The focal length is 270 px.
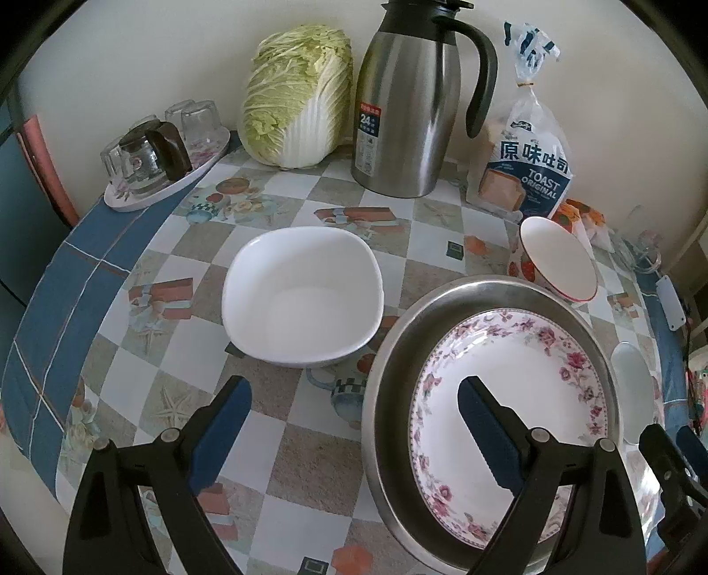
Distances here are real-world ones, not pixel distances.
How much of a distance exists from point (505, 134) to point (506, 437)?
12.65 inches

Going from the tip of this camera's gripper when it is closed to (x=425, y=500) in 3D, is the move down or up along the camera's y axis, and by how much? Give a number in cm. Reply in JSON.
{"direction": "down", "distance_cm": 7.4}

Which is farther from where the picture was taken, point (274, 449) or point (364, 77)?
point (364, 77)

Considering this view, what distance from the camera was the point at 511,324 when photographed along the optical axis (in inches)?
7.58

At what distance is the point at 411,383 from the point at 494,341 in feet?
0.285

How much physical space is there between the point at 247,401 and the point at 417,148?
314 millimetres

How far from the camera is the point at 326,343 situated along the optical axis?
226 millimetres

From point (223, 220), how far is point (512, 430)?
1.126 ft

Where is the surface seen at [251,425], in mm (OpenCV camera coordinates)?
(-79, 96, 187)

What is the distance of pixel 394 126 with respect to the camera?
26.0cm

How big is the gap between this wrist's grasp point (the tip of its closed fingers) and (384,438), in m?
0.047

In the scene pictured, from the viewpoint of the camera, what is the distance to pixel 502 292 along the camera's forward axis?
0.202 meters

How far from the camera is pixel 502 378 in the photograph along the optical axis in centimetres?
19.0

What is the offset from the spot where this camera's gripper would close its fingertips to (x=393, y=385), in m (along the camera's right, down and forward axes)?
(0.025, 0.015, 0.029)

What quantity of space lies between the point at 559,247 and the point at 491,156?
13.9cm

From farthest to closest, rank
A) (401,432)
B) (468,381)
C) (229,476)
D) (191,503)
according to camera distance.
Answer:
(229,476), (401,432), (468,381), (191,503)

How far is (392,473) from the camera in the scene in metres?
0.128

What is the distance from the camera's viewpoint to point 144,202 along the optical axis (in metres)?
0.311

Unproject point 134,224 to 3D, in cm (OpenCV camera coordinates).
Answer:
(-32.6, -11.8, 29.5)

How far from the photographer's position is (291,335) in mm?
229

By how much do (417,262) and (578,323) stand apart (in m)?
0.179

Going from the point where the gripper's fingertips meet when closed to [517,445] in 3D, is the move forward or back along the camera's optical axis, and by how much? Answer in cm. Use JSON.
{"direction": "back", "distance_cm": 6.8}

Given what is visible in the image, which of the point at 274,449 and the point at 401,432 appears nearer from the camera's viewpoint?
the point at 401,432

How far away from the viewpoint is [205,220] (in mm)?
298

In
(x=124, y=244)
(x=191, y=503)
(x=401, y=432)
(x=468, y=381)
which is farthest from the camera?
(x=124, y=244)

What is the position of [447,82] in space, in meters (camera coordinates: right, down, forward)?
(0.106, -0.247, 0.214)

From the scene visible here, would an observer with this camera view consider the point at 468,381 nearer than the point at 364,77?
Yes
